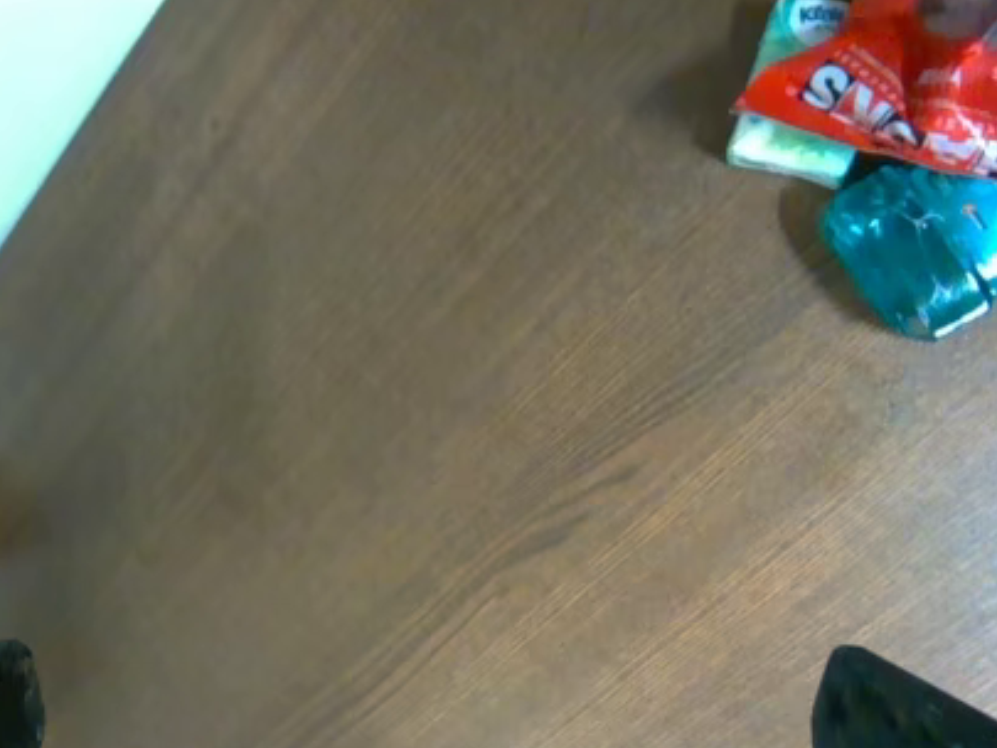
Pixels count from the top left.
tool tip to the bottle seen at 941,237 (mm):
333
